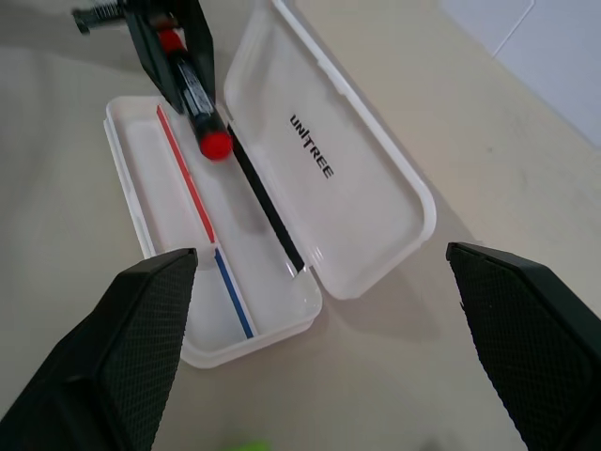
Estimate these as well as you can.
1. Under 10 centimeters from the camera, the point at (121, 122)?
no
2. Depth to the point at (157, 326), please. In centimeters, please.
7.4
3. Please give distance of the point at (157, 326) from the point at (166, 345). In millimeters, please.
7
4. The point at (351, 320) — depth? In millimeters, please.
239
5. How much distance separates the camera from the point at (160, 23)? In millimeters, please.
228
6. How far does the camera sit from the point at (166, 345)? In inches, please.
3.1
